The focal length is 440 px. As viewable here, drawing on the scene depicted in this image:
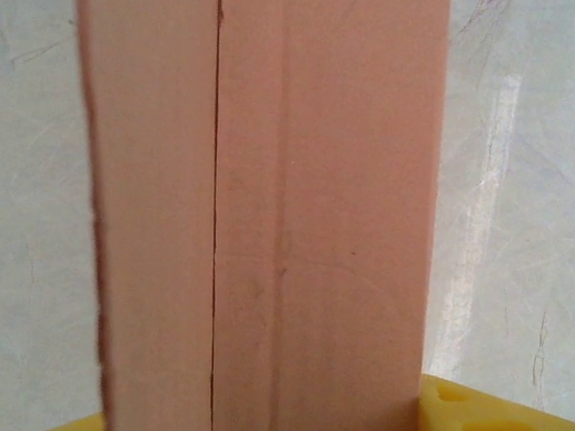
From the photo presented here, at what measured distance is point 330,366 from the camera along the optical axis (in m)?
0.067

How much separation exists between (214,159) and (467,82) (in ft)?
0.503

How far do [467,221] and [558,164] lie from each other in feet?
0.153

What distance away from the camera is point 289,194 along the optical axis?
2.52 inches

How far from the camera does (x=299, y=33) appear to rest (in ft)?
0.206

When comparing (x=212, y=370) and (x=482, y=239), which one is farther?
(x=482, y=239)

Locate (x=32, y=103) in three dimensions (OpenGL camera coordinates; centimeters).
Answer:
(-9.9, 4.3, -17.5)

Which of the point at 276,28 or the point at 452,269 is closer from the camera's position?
the point at 276,28

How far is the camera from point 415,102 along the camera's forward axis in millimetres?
66

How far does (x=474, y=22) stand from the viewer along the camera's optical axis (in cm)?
18.0

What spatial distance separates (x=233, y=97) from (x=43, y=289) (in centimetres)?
14.9

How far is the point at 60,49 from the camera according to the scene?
17.5 cm

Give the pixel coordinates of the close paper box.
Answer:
(311, 246)

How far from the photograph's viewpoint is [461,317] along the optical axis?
178 millimetres

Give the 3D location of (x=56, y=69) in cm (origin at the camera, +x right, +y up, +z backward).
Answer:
(-9.0, 5.7, -17.5)

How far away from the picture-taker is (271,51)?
0.062 meters

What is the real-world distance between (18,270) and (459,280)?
0.178 m
